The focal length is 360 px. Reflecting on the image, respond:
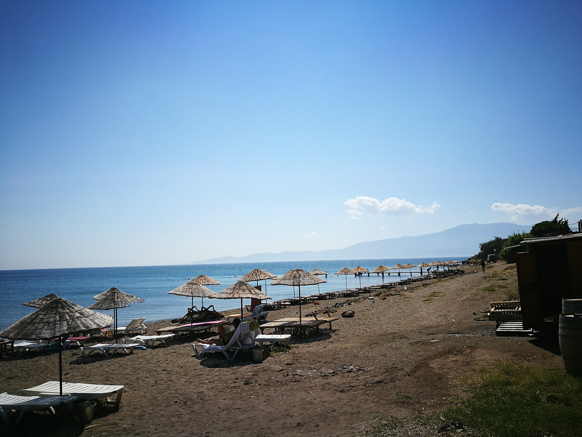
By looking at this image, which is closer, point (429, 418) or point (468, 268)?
point (429, 418)

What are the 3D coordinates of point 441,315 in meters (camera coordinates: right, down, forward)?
(5.86, 3.79, 14.20)

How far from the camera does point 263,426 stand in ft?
17.5

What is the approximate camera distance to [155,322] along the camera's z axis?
22109mm

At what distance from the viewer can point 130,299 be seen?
46.1 ft

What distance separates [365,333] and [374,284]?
39.8 meters

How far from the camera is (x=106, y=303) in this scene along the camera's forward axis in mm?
13484

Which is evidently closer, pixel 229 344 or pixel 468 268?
pixel 229 344

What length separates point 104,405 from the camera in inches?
261

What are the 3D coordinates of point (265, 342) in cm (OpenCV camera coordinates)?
(-80, 386, 1130)

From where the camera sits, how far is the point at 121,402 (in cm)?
692

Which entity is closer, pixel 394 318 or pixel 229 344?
pixel 229 344

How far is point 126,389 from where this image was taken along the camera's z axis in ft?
25.8

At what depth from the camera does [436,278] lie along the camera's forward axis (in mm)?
42469

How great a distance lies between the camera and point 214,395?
701cm

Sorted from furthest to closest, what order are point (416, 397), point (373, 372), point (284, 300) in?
point (284, 300) > point (373, 372) > point (416, 397)

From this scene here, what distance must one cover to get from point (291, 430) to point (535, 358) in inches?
184

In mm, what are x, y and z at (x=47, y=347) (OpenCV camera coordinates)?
(-9282, 4921, 13836)

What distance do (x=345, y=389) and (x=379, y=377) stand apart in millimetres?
830

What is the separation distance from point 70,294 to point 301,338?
56176 mm

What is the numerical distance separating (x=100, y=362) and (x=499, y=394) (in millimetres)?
10700

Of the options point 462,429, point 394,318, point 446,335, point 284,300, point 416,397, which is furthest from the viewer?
point 284,300

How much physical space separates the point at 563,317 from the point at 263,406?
4983 millimetres
